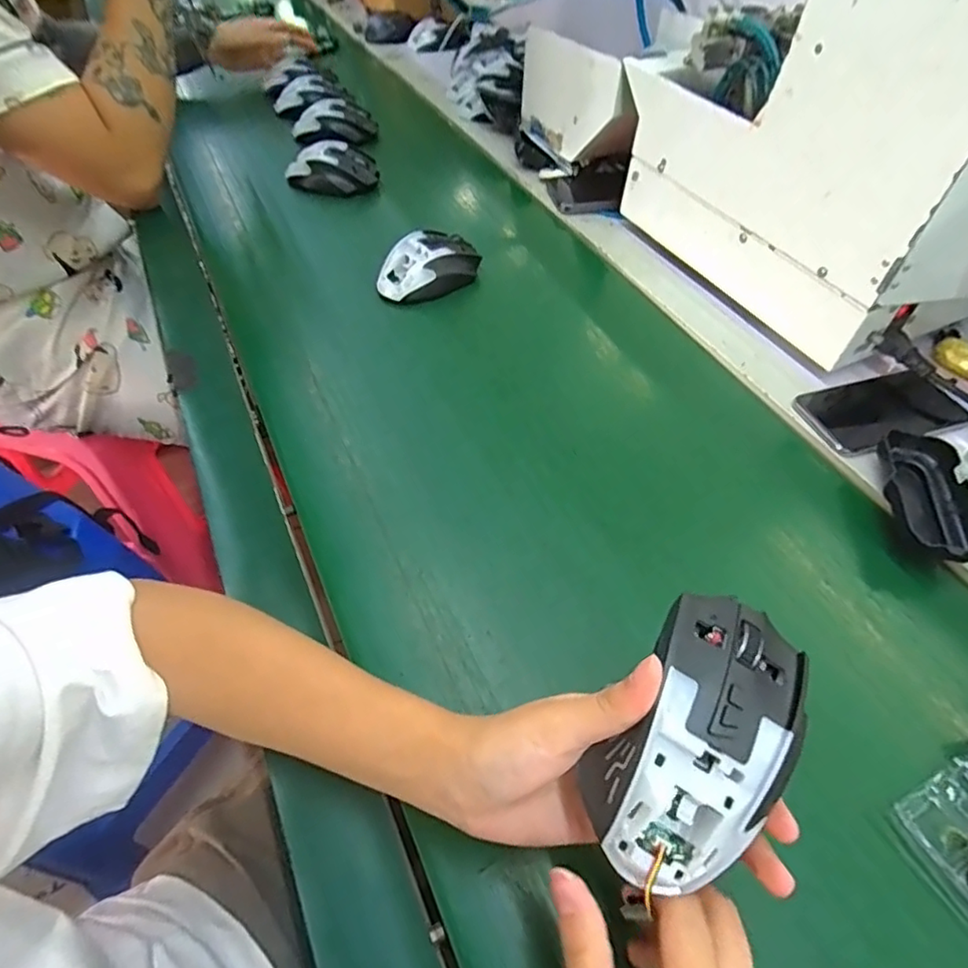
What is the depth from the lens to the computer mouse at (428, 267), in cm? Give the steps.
Opposite edges: (376, 289), (479, 254)
Real size parallel to the image plane ≈ 11.2 cm
Size in pixels = √((479 - 376)² + (289 - 254)²) = 109 px
Focal length ≈ 570 px
Depth = focal length × real size / size in pixels = 570 × 11.2 / 109 = 58.6 cm
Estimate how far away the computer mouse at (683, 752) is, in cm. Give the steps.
Opposite edges: (772, 623), (620, 878)
Real size parallel to the image plane ≈ 11.9 cm
Size in pixels = √((772 - 620)² + (878 - 623)²) = 297 px
Depth = focal length × real size / size in pixels = 570 × 11.9 / 297 = 22.8 cm
